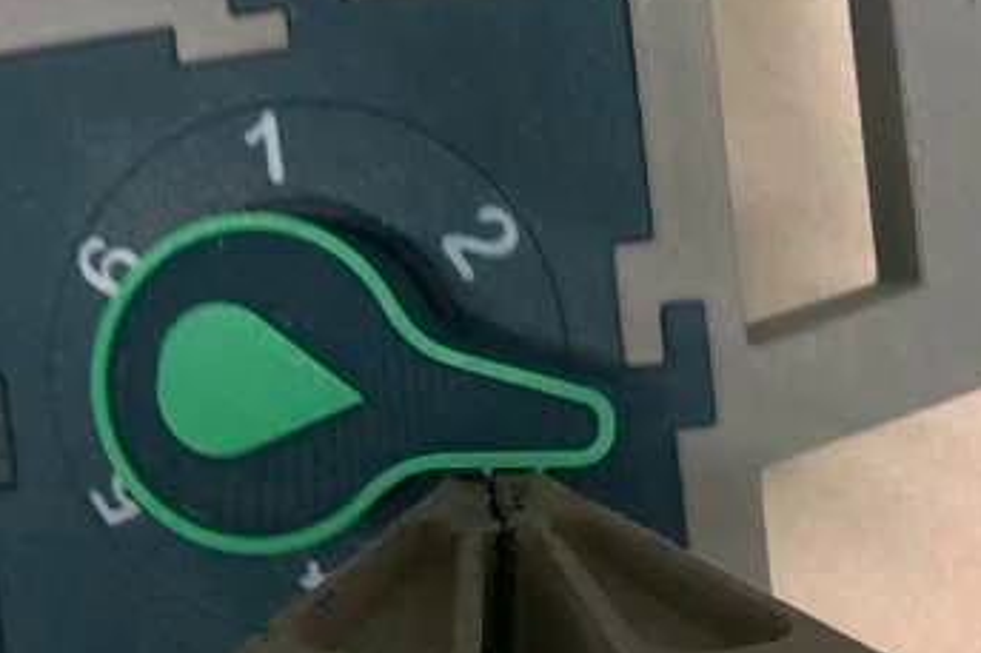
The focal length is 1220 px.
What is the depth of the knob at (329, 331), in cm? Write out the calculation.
True size ≈ 3.5 cm
Endpoints: (297, 218), (379, 500)
Apparent size = √((379 − 297)² + (500 − 218)²) = 294 px
Depth = focal length × true size ÷ apparent size = 1220 × 3.5 ÷ 294 = 14.5 cm
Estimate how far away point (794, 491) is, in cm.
23.9
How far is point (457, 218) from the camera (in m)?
0.161
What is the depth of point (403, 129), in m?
0.162
